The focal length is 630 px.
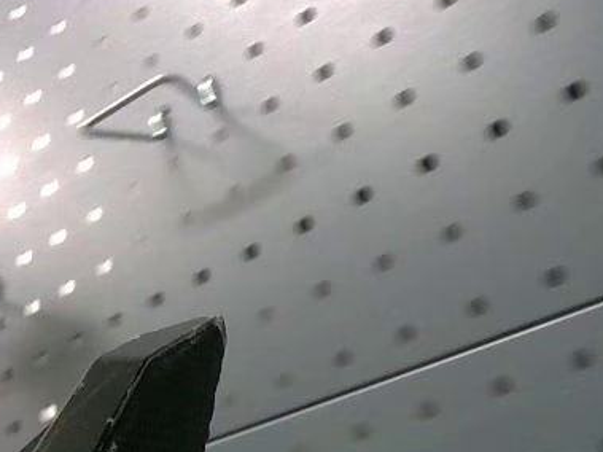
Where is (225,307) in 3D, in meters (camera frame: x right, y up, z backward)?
(-0.032, -0.035, -0.269)

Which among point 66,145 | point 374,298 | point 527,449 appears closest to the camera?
point 527,449

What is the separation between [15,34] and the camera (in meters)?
0.379

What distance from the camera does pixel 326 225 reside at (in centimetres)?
24.8

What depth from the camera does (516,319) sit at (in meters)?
0.199

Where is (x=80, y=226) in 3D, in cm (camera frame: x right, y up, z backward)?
(-10.7, -0.1, -32.2)

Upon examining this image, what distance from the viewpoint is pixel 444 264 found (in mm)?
218

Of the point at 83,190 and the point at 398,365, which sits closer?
the point at 398,365

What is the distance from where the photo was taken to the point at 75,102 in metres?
0.341

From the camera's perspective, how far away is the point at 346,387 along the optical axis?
231 millimetres

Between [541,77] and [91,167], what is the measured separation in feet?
0.714

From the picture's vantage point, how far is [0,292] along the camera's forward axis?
1.140ft

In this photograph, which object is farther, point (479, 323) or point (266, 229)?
point (266, 229)

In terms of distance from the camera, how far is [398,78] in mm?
242

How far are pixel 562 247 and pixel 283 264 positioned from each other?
11.0 cm

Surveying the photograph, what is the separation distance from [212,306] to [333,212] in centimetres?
6.9

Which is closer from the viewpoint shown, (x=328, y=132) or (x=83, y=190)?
(x=328, y=132)

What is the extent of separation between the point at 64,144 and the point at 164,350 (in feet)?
0.933

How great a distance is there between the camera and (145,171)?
0.305 meters

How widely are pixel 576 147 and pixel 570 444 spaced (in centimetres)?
9.7

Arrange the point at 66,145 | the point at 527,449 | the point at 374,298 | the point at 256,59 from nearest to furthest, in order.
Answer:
the point at 527,449 → the point at 374,298 → the point at 256,59 → the point at 66,145

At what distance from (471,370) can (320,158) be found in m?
0.103

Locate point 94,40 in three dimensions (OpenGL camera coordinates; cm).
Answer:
(-10.3, 9.3, -34.0)
